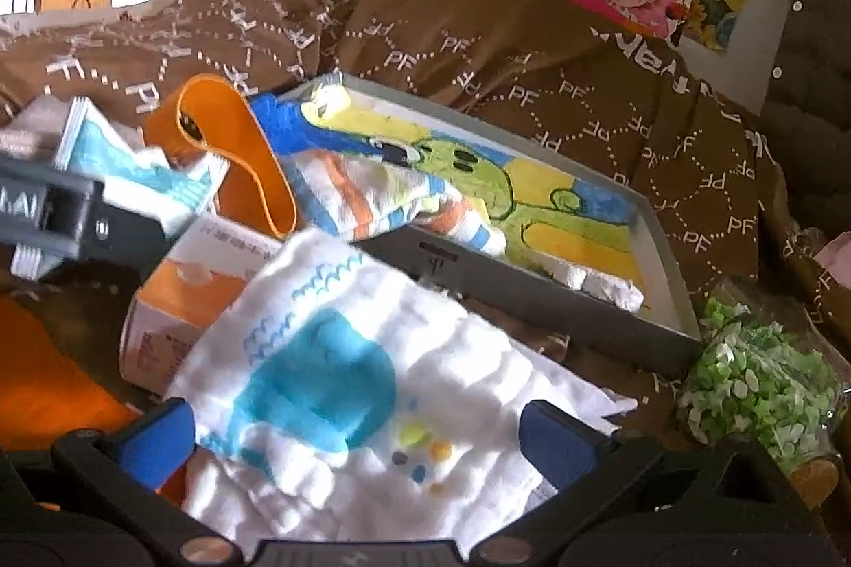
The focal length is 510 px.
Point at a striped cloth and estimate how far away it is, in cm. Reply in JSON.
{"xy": [392, 195], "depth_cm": 27.8}
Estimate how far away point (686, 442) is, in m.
0.244
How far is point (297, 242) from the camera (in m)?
0.182
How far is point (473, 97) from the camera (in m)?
0.534
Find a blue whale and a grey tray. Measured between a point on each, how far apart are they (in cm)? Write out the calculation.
Blue whale: pixel (351, 373), depth ≈ 16.1 cm
Grey tray: pixel (543, 284), depth ≈ 28.1 cm
Difference across the image ≈ 11.3 cm
Depth difference = 28.1 - 16.1 = 12.0 cm
Straight-line distance = sqrt(difference across the image^2 + depth difference^2) = sqrt(11.3^2 + 12.0^2) = 16.5 cm
